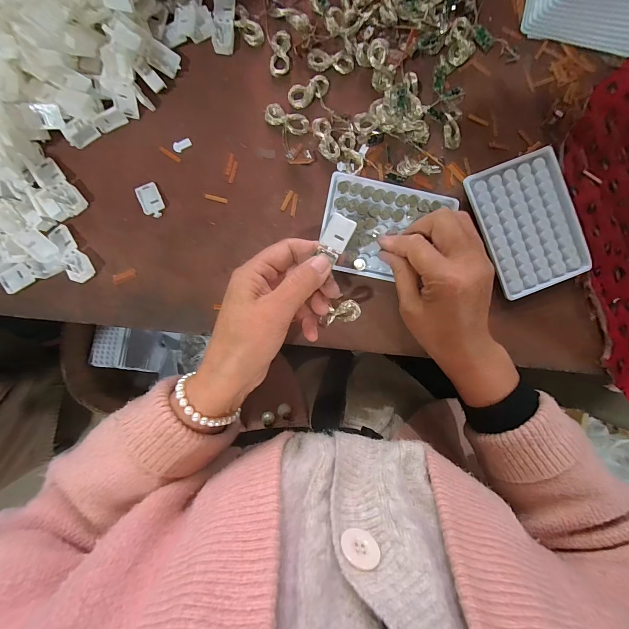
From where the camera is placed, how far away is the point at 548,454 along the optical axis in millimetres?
266

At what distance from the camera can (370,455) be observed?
0.264m

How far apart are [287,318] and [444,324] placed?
0.429ft

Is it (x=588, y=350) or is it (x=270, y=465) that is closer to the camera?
(x=270, y=465)

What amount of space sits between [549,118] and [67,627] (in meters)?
0.528

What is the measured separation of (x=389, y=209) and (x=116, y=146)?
10.88 inches

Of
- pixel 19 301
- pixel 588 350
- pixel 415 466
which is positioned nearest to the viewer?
pixel 415 466

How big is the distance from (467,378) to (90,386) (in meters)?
0.858

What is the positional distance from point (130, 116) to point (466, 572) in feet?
1.474

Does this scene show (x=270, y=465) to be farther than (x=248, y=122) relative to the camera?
No

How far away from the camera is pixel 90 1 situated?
0.263 meters

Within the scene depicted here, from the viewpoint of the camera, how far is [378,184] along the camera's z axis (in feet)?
1.039

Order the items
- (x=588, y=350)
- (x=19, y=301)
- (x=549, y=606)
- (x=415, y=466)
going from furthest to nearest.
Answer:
(x=588, y=350)
(x=19, y=301)
(x=415, y=466)
(x=549, y=606)

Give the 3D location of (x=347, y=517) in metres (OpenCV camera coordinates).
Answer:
(0.023, 0.138, 0.214)

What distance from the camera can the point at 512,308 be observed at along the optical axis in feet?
1.063

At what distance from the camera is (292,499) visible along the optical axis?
0.218 metres

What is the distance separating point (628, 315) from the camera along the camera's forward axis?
0.321 m

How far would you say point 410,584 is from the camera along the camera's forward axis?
6.83 inches

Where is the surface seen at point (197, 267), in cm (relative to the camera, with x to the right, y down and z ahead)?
(-11.4, -4.6, 30.6)

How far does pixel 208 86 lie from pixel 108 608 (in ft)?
1.325

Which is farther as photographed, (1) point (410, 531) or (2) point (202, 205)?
(2) point (202, 205)

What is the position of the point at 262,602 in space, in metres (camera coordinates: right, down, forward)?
(-0.025, 0.140, 0.153)

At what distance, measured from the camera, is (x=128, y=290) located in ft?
1.002
